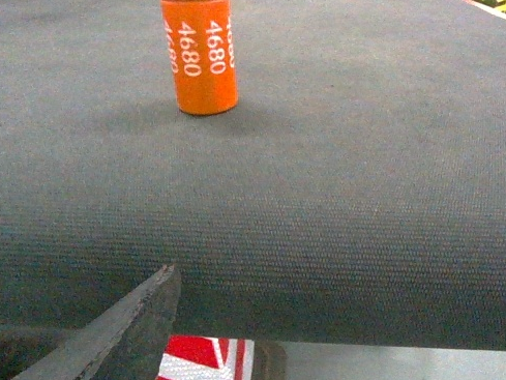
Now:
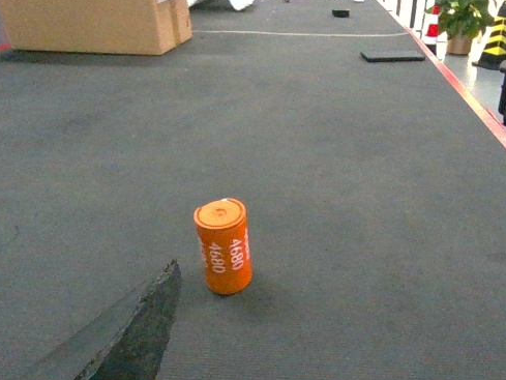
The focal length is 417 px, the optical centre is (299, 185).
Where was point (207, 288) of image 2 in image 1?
[179, 110]
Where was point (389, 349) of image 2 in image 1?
[422, 154]
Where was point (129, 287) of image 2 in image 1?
[78, 110]
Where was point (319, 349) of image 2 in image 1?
[326, 154]
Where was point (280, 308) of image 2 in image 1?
[274, 124]
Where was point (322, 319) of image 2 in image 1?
[329, 132]
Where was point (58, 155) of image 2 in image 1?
[17, 35]
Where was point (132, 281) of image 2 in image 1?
[84, 106]
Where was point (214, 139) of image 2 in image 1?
hidden
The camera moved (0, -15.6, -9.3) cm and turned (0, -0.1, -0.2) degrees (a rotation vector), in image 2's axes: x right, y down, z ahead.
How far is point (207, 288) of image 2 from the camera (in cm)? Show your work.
In image 1: (179, 110)
Lens distortion: small
Without the rotation = (179, 110) rotated by (0, 0.1, 0.2) degrees = (180, 110)
Disparity in y = 110 − 288 = -178 px
Pixels from centre = 110 − 185 = -75 px
Depth = (focal length × move down − pixels from centre × move ahead) / disparity = (417 × (-15.6) − (-75) × (-9.3)) / (-178) = (-6505.2 − 697.5) / (-178) = -7202.7 / (-178) = 40.5 cm
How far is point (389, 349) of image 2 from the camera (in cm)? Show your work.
In image 1: (422, 154)
Lens distortion: small
Without the rotation = (422, 154) rotated by (0, 0.1, 0.2) degrees = (423, 154)
Disparity in y = 154 − 349 = -195 px
Pixels from centre = 154 − 185 = -31 px
Depth = (focal length × move down − pixels from centre × move ahead) / disparity = (417 × (-15.6) − (-31) × (-9.3)) / (-195) = (-6505.2 − 288.3) / (-195) = -6793.5 / (-195) = 34.8 cm
